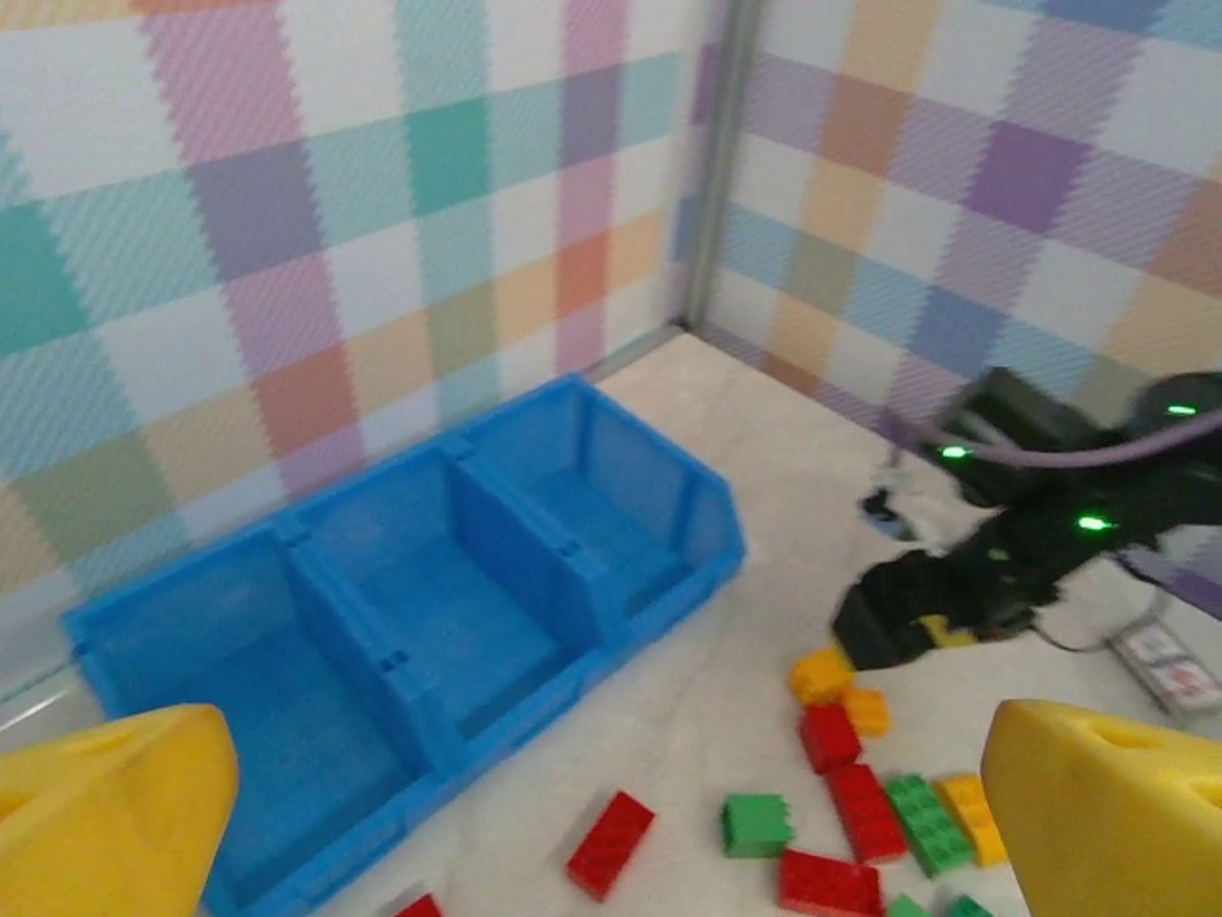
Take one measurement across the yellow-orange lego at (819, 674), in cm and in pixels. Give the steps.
Physical span ≈ 3.6 cm
Endpoints: (811, 656), (830, 699)
Apparent span = √((830 − 811)² + (699 − 656)²) = 47 px
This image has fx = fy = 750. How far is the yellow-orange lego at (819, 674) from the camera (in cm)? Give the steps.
Depth = focal length × physical span / apparent span = 750 × 3.6 / 47 = 57.4 cm
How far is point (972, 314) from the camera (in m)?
0.808
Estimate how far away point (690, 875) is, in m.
0.508
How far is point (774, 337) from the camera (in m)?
1.003
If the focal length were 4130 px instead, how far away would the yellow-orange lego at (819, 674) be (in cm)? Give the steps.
Depth = focal length × physical span / apparent span = 4130 × 3.6 / 47 = 316.3 cm
